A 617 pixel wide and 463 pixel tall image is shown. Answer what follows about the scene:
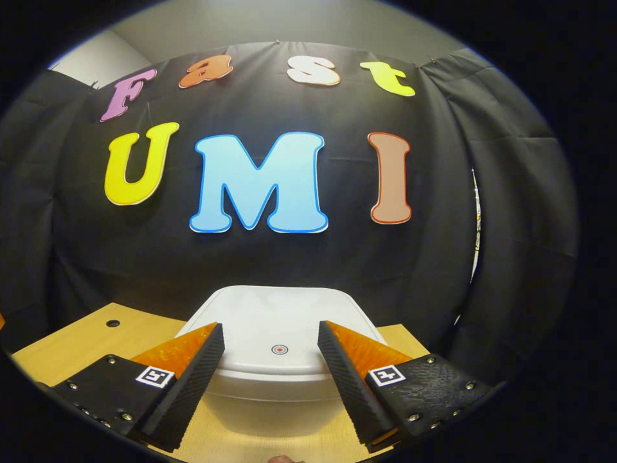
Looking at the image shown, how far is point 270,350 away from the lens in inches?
5.46

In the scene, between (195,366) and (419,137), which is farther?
(419,137)

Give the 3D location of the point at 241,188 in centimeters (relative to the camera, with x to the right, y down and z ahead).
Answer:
(-15.3, -11.7, 45.0)

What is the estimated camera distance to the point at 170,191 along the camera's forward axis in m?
0.44

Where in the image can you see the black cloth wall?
(500, 257)

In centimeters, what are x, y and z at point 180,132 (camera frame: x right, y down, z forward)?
(-35.0, -33.2, 43.6)

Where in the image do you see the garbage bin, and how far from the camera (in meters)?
(276, 380), 0.108 meters

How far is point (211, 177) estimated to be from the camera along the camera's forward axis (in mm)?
444

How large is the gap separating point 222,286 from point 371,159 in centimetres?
55.2

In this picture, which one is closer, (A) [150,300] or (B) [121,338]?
(B) [121,338]

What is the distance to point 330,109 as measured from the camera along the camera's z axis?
1.592 feet

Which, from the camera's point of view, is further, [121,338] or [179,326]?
[179,326]

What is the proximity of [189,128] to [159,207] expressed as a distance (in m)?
0.28

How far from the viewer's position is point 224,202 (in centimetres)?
45.1

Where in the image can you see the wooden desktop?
(70,347)

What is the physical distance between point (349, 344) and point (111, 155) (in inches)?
31.88

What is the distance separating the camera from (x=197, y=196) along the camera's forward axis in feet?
1.48

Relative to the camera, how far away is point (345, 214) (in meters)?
0.50

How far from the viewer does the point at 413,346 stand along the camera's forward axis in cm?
46.6

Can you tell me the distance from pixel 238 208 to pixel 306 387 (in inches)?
16.83
